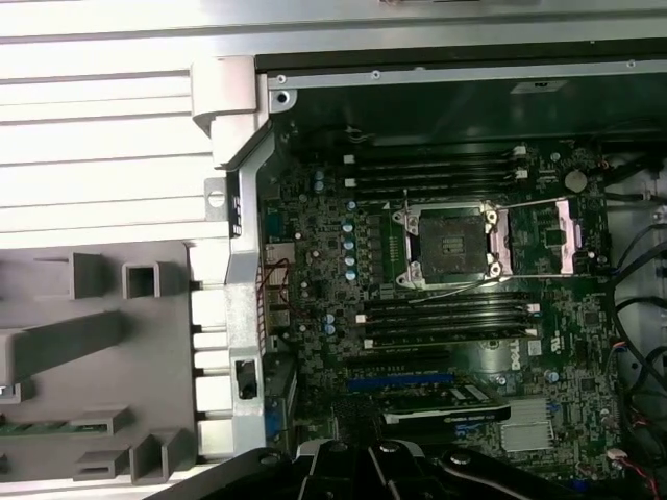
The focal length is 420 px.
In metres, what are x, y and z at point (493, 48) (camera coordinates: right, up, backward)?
(0.085, 0.108, -0.216)

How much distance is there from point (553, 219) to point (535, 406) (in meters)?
0.166

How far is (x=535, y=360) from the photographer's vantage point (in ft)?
1.193

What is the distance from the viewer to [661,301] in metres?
0.378

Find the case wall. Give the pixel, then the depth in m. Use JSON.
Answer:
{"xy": [235, 208], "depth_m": 0.228}

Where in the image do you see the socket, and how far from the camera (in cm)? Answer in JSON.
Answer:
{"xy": [450, 243], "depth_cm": 36.3}

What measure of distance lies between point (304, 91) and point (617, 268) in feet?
0.988

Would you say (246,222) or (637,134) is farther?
(637,134)

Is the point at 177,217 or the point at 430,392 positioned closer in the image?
the point at 430,392

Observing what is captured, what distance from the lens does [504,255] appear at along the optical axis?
1.164 feet

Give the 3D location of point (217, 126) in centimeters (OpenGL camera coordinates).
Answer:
(-6.0, 6.7, -21.7)

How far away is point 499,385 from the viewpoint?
363 millimetres

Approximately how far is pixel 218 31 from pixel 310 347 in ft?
1.003

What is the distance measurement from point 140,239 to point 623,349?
17.27 inches

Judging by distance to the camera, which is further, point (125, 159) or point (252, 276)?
point (125, 159)

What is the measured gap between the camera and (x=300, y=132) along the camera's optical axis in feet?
1.024

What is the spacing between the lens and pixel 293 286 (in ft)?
1.170

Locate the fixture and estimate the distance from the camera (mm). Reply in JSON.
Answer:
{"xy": [95, 345], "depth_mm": 334}

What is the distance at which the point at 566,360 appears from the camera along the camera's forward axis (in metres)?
0.364

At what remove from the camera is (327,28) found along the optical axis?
390 mm
